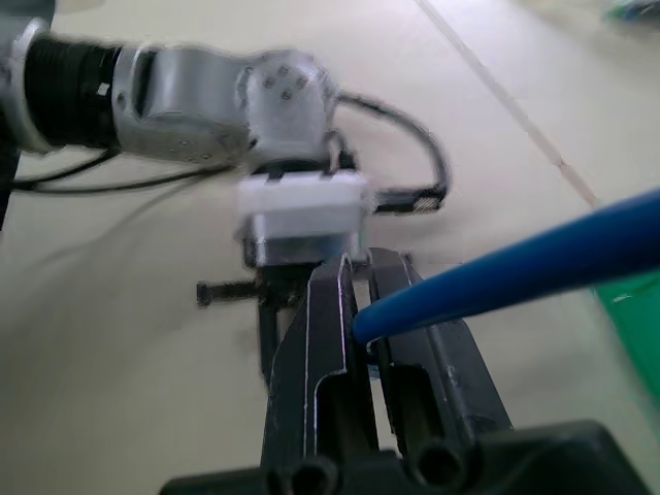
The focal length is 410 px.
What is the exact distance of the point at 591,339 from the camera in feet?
0.730

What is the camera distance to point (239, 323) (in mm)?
230

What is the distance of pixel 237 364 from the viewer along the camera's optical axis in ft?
0.717

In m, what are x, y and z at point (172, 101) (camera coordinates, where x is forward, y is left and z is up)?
(0.195, 0.074, 0.071)

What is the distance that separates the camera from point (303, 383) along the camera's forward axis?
63 mm

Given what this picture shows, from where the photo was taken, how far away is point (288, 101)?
0.660 ft

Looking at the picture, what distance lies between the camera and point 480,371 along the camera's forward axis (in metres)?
0.062

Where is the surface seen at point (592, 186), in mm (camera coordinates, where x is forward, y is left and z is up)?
(283, -186, 44)

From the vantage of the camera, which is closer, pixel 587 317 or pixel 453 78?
pixel 587 317

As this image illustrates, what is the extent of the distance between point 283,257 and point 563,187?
0.226 metres

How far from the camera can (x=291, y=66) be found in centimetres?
20.3

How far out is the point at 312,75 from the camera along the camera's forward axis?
207 mm

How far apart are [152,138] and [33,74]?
60 millimetres

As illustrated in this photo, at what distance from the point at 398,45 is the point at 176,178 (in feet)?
0.764

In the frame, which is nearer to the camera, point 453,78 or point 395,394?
point 395,394

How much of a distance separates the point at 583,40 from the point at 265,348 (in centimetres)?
36.7

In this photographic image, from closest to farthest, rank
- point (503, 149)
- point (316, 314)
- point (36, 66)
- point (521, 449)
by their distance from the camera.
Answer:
1. point (521, 449)
2. point (316, 314)
3. point (36, 66)
4. point (503, 149)

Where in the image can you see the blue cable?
[536,264]
